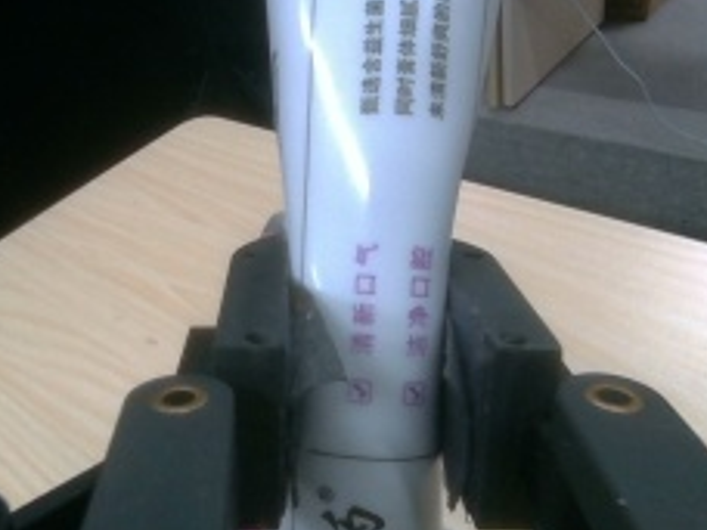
Q: Need depth of the surface at (559, 435) from the camera.
A: 7.1 centimetres
Q: What is the distance between the camera and the surface at (75, 116)?
A: 62.5 centimetres
Q: How far from the camera would you say the surface at (596, 450) is?
A: 6.5 centimetres
